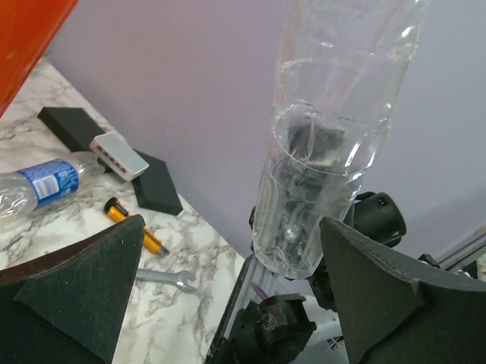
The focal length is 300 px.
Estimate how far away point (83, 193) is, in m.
0.51
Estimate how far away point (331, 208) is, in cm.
15.5
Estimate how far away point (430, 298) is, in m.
0.06
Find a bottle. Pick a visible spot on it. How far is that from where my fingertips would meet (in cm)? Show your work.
Where the fingertips would meet: at (231, 223), depth ≈ 14.9 cm
Bottle: at (29, 189), depth ≈ 37.8 cm
Forward = object depth - fingertip depth = 37.8 - 14.9 = 22.9 cm
Right of the fingertips ≈ -27.1 cm
Down from the fingertips ≈ -1.4 cm
Straight-line distance = √(forward² + right² + down²) = √(22.9² + (-27.1)² + (-1.4)²) = 35.5 cm
